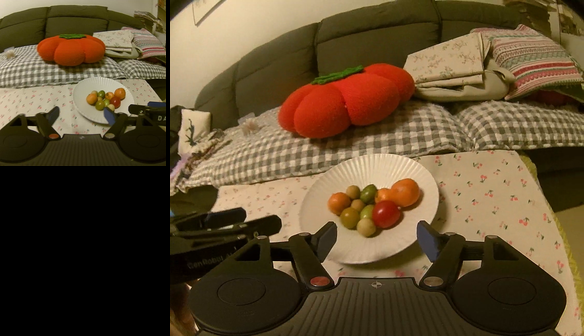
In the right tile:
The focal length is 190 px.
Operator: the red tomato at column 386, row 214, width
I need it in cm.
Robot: 3.9 centimeters
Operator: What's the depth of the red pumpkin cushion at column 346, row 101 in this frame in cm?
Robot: 35.8 centimeters
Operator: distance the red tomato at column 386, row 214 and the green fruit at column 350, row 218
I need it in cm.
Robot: 5.4 centimeters
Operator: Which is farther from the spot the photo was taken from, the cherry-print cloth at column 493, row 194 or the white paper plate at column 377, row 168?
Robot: the white paper plate
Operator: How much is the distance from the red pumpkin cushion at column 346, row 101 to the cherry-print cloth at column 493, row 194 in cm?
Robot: 31.7 centimeters
